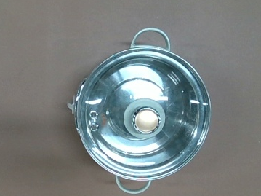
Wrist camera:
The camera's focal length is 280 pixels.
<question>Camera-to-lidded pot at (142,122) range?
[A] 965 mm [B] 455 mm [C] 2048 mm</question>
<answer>B</answer>
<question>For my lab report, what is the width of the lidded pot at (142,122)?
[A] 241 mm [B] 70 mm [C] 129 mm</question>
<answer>A</answer>
